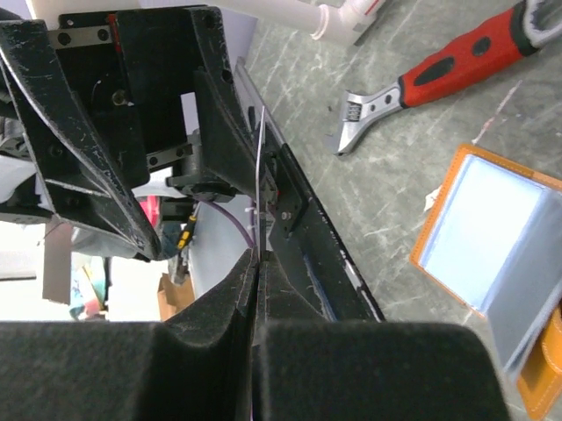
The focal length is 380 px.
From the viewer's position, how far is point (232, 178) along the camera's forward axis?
9.02 inches

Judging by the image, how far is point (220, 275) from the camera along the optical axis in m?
0.810

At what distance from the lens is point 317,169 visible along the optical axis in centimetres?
47.0

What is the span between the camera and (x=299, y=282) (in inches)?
19.31

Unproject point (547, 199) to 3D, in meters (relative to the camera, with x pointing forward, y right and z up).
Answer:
(0.219, 0.153, 0.006)

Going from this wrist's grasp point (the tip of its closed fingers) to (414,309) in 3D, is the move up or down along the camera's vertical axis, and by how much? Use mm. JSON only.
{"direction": "down", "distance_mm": 65}

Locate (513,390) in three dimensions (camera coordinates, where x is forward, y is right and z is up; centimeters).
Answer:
(24.5, 14.9, -11.6)

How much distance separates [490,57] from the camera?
24.9 centimetres

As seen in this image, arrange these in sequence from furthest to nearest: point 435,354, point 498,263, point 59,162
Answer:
1. point 498,263
2. point 59,162
3. point 435,354

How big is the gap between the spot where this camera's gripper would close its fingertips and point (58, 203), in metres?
0.127

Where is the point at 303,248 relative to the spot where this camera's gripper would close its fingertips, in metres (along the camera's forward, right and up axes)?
(0.338, 0.036, -0.031)

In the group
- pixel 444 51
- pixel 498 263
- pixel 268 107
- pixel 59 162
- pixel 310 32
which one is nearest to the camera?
pixel 59 162

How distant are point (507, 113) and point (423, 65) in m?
0.078

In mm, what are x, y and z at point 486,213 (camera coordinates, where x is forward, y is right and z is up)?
(255, 136, -2)

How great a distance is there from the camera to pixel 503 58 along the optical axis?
24.3 cm

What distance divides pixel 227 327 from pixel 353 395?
0.147 feet

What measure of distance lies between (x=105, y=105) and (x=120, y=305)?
10.219 ft

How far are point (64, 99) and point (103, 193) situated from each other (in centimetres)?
4.6

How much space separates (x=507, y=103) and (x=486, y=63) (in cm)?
3.0

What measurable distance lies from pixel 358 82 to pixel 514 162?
199 millimetres

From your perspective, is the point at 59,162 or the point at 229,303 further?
the point at 59,162

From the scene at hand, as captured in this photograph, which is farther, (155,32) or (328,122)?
(328,122)

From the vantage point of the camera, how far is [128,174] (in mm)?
231

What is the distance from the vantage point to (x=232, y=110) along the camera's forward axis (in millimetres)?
218

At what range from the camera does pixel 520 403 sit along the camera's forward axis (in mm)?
240

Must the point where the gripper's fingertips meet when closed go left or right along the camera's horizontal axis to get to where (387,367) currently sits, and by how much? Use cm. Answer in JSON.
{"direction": "right", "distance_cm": 1.7}

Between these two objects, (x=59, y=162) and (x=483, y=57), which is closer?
(x=59, y=162)
